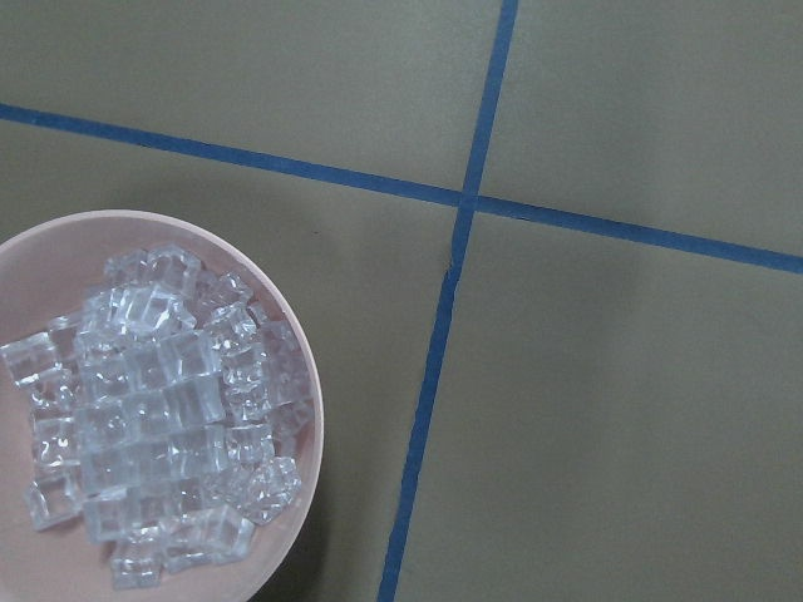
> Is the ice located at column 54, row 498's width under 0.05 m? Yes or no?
Yes
